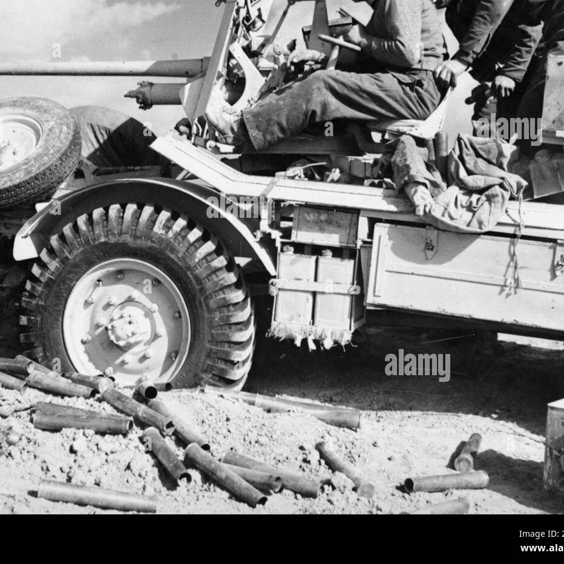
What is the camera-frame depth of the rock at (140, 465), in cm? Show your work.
Edge pixels: (142, 453), (142, 476)
Actual span across the line of sight ≈ 13.2 cm
Apparent span = 476 - 453 = 23 px
Focal length ≈ 800 px
Depth = focal length × actual span / apparent span = 800 × 13.2 / 23 = 459.1 cm
